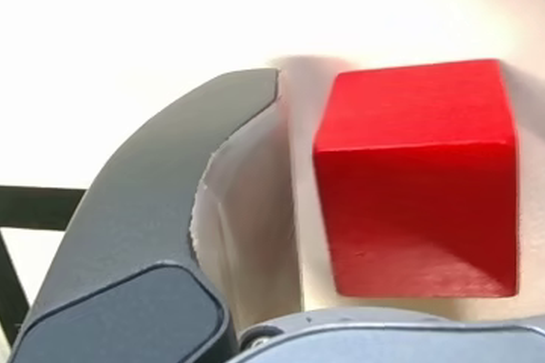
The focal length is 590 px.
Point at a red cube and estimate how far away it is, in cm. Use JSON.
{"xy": [417, 164], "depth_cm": 11.5}
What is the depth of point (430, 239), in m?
0.122
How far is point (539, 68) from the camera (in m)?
0.143
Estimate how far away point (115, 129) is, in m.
0.179
